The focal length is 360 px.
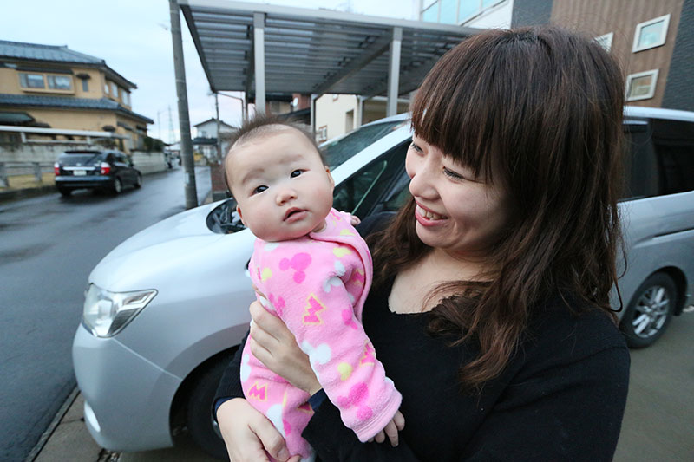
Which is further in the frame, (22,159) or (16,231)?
(22,159)

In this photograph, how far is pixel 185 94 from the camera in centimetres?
753

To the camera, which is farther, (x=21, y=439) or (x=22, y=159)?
(x=22, y=159)

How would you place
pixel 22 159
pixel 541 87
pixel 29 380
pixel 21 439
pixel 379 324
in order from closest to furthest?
pixel 541 87, pixel 379 324, pixel 21 439, pixel 29 380, pixel 22 159

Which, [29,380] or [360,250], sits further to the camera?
[29,380]

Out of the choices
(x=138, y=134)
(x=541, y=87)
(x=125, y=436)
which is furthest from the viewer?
(x=138, y=134)

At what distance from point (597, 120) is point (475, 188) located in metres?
0.28

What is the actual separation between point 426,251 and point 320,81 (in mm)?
10441

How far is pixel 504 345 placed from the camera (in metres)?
0.78

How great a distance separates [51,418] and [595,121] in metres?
3.49

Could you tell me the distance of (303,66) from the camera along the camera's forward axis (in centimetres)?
877

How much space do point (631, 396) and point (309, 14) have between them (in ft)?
20.2

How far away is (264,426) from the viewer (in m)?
1.00

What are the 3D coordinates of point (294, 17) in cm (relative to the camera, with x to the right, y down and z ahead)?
(-83, -339, 570)

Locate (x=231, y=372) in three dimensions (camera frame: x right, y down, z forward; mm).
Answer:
(-392, 478, 1214)

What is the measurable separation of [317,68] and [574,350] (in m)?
9.43

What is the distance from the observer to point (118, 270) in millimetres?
1846

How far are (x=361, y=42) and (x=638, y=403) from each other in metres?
6.90

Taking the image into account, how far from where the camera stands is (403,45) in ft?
24.1

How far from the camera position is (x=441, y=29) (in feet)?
21.2

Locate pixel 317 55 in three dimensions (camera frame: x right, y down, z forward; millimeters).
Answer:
(-640, -3858, 7902)

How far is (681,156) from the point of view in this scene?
8.80ft

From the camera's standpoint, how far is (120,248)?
2.29m
